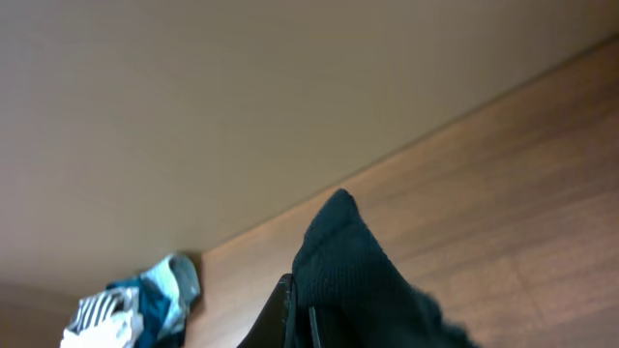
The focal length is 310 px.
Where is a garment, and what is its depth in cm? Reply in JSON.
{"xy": [112, 301], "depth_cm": 74.1}
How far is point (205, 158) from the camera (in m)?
0.60
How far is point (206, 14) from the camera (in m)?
0.41
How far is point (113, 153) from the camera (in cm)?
56.0
